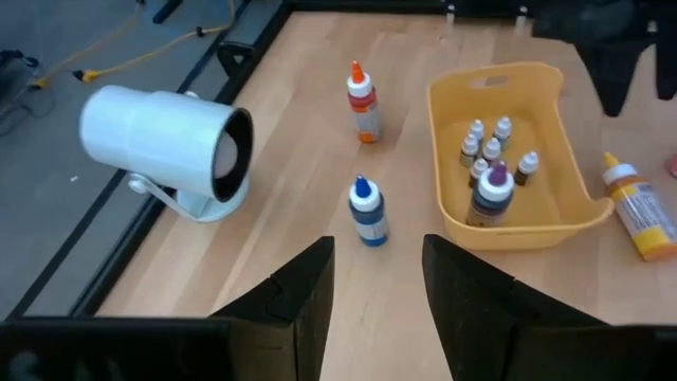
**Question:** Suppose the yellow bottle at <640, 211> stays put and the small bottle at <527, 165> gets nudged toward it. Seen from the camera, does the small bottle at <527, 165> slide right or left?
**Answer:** Right

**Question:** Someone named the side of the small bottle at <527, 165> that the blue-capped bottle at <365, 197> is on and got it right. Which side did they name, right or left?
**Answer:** Left

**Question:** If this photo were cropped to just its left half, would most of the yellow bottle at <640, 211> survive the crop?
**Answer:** No

